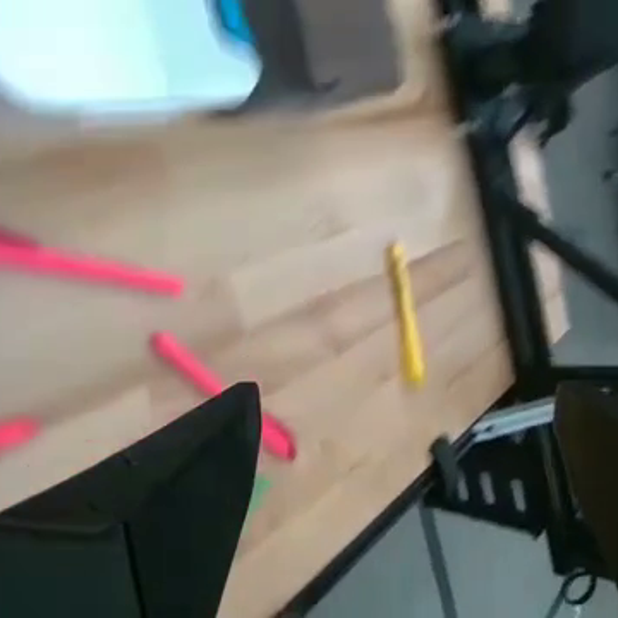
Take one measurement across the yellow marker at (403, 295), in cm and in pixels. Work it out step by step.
True size ≈ 13.4 cm
Edge pixels: (396, 242), (416, 383)
Apparent size = √((416 − 396)² + (383 − 242)²) = 142 px
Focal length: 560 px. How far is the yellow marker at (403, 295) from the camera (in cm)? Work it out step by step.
Depth = focal length × true size / apparent size = 560 × 13.4 / 142 = 52.8 cm
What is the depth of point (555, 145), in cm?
291.5
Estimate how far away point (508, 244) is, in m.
0.651
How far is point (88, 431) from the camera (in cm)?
31.0
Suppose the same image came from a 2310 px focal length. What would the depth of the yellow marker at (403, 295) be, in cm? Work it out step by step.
Depth = focal length × true size / apparent size = 2310 × 13.4 / 142 = 218.0 cm
